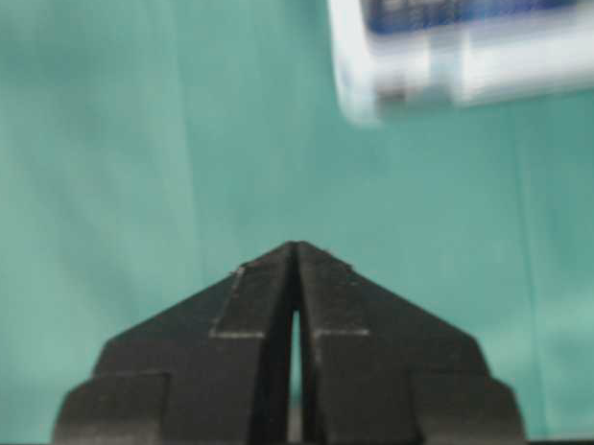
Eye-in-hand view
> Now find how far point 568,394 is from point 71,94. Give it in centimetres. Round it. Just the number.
43
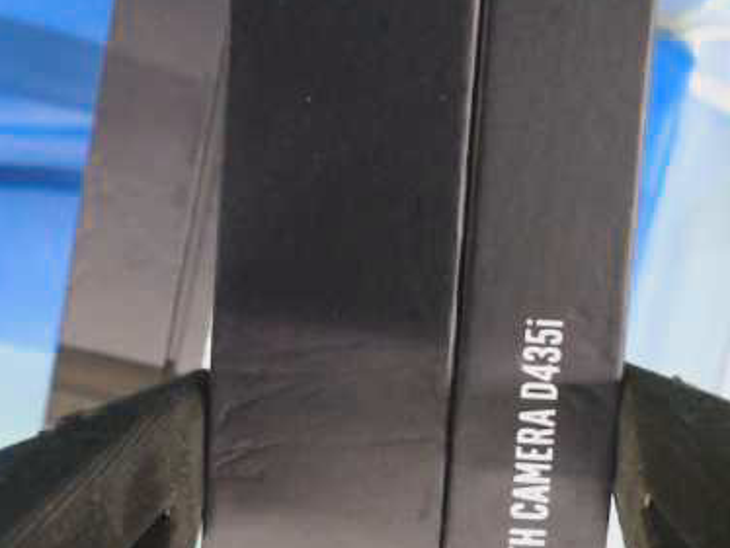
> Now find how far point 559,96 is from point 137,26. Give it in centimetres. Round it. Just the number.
22
